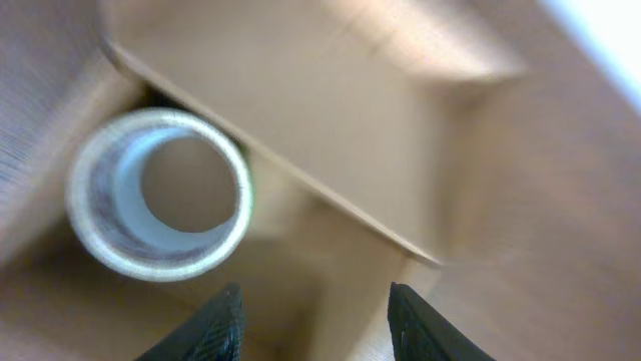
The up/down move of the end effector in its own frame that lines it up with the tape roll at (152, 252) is 1.9 in down.
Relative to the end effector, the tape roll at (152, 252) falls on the left.
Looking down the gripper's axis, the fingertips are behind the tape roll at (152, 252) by 3.4 in.
